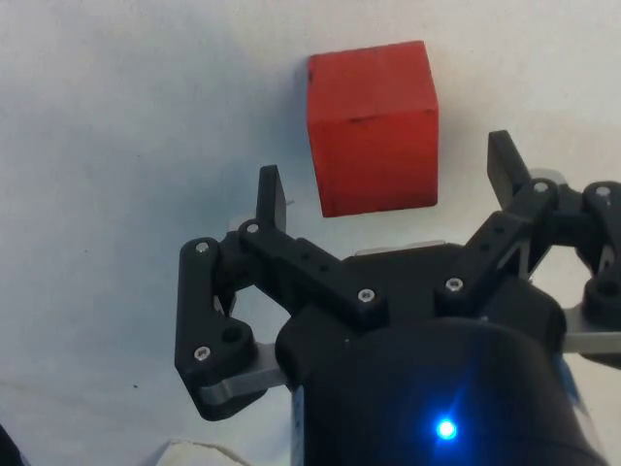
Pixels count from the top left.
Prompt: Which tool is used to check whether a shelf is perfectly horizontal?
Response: A spirit level

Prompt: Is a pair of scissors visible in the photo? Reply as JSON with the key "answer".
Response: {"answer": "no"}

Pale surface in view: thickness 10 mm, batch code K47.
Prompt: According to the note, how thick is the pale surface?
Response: The pale surface is 10 mm thick.

Prompt: distance from camera to the spot at (136, 116)?
Response: about 0.276 metres

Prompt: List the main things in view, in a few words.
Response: A red block, a black gripper, a pale surface

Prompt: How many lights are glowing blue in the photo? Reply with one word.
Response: One

